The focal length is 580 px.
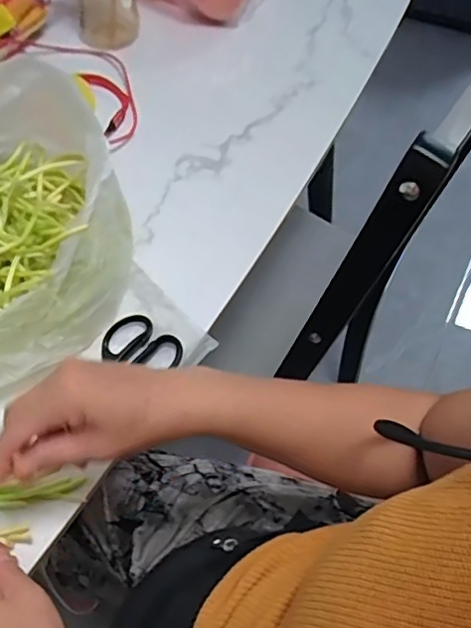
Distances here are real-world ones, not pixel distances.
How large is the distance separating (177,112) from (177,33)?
11.2 cm

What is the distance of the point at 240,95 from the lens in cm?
92.5

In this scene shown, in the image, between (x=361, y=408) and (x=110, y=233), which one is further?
(x=110, y=233)

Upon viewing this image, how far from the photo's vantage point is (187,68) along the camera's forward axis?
0.885m

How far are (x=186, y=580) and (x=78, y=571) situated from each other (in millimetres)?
465

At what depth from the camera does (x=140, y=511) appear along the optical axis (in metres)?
0.602

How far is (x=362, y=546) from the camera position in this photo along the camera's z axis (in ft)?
0.920

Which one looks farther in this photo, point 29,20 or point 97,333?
point 29,20

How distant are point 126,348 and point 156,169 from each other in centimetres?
53.2

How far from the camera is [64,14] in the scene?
2.724 feet

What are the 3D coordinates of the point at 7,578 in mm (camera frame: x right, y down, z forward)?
(-146, 169, 335)

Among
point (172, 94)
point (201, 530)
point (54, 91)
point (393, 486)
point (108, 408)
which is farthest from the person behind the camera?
point (172, 94)

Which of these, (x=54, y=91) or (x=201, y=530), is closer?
(x=54, y=91)

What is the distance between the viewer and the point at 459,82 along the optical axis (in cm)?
215.1

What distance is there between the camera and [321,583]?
28.5 centimetres

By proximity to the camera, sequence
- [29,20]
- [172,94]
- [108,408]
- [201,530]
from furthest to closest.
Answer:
[172,94]
[29,20]
[201,530]
[108,408]

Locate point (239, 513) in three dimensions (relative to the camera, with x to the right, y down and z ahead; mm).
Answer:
(3, 203, 555)

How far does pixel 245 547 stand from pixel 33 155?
412 millimetres

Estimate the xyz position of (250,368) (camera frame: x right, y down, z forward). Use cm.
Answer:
(2.1, 10.2, 98.6)

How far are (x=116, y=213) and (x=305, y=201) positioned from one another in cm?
56.2

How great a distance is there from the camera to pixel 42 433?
0.334 metres

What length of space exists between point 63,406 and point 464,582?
0.227 m

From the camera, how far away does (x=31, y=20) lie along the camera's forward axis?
0.776 m
